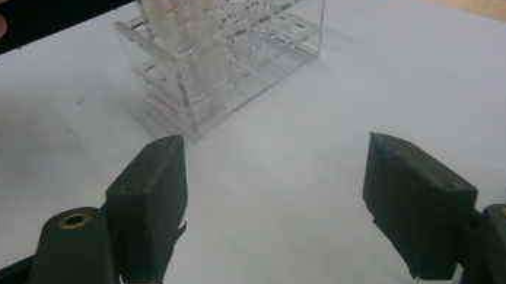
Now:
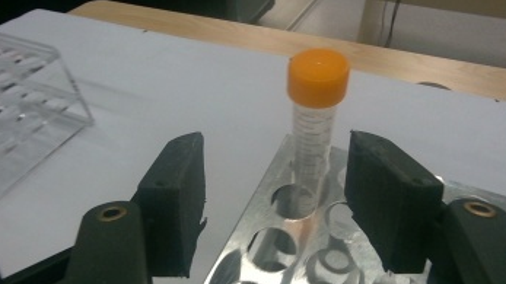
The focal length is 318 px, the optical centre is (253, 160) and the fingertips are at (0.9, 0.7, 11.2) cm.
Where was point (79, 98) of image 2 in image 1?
[319, 30]
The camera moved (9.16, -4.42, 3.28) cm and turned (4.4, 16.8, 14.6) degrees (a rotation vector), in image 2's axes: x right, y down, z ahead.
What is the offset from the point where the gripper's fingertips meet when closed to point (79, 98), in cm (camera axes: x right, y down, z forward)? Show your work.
Match in image 1: (319, 30)
Lens distortion: small
Corrected for the turn = (319, 30) rotated by (-4.4, -16.8, -14.6) degrees = (194, 58)
Shift in x = 194 - 79 = 115 px
Pixels from centre = 194 - 253 = -59 px
Depth = (focal length * move right - pixels from centre * move ahead) / shift = (318 * 9.16 - (-59) * 3.28) / 115 = (2912.88 - (-193.52)) / 115 = 3106.4 / 115 = 27.0 cm
Right of the camera = (x - centre x) * depth / focal length = (79 - 253) * 27.0 / 318 = -14.8 cm
Down from the camera = (y - centre y) * depth / focal length = (98 - 160) * 27.0 / 318 = -5.3 cm
Offset = (right, down, depth) - fingertips = (-14.8, -5.3, 27.0) - (0.9, 0.7, 11.2) = (-15.7, -6.0, 15.8) cm
Between the fingers? no
